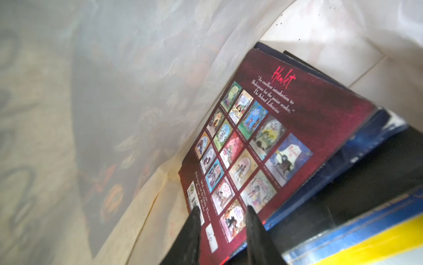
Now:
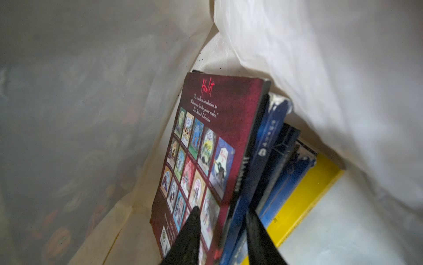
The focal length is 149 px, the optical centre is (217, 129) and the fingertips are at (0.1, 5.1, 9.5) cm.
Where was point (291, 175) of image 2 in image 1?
[412, 204]
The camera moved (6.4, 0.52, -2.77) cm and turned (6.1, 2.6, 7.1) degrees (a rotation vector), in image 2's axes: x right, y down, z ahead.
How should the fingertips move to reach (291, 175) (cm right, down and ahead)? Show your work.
Same point in image 1: (412, 204)
Lens distortion: small
Without the rotation = (412, 204) rotated by (-6.1, -2.6, -7.1) degrees = (412, 195)
Parallax in x = 412 - 291 = 121 px
Pixels from centre = 412 - 217 = 195 px
Depth = (focal length * move right - pixels from centre * move ahead) / parallax = (149 * 6.4 - 195 * (-2.77)) / 121 = (953.6 - (-540.15)) / 121 = 1493.75 / 121 = 12.3 cm
Right of the camera ~ 6.1 cm
Down from the camera ~ 3.6 cm
Offset = (right, down, depth) - fingertips = (6.1, 3.6, 12.3) - (0.1, 5.1, 9.5) = (6.0, -1.5, 2.8) cm
Would closing now pinch that exact spot? no
